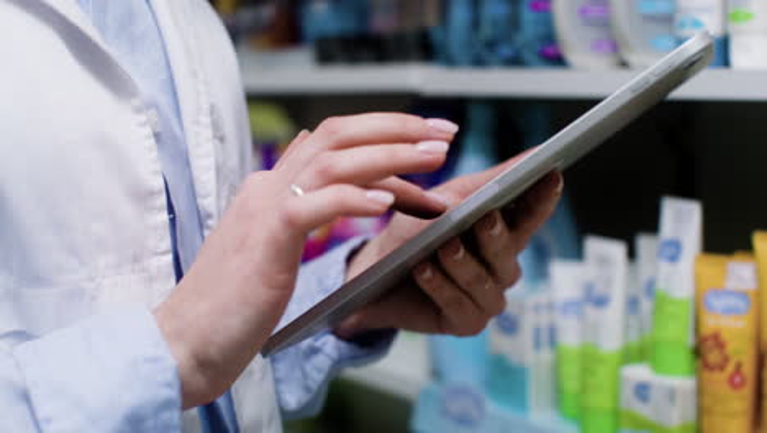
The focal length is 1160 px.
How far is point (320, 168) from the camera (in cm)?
49.9
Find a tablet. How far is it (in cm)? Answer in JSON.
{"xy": [505, 187], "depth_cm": 53.5}
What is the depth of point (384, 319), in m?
0.709
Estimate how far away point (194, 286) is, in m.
0.513
